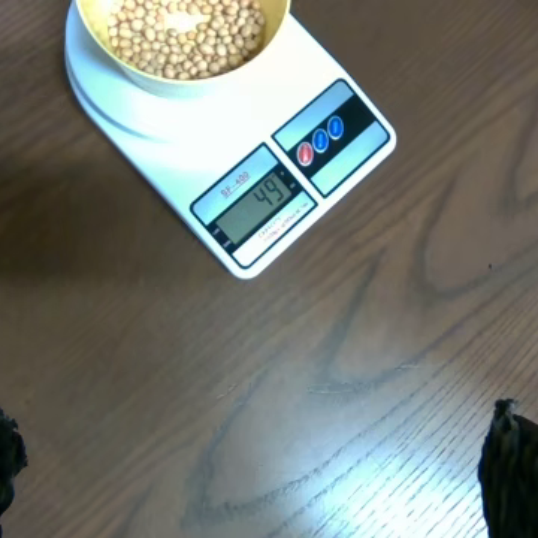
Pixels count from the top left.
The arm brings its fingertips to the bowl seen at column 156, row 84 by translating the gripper 55 millimetres to the left, 46 millimetres up and 215 millimetres forward.
